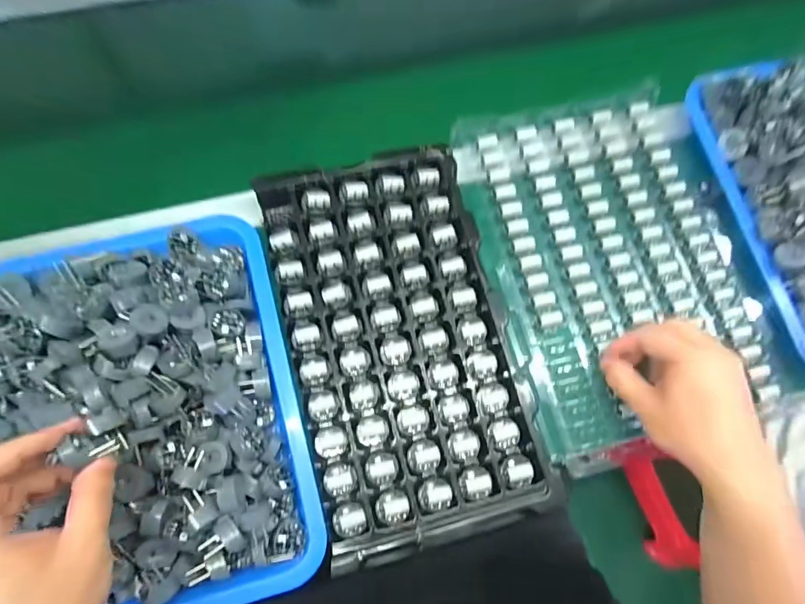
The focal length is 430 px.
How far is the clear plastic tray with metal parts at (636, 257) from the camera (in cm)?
42.4
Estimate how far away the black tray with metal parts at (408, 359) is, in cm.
39.3
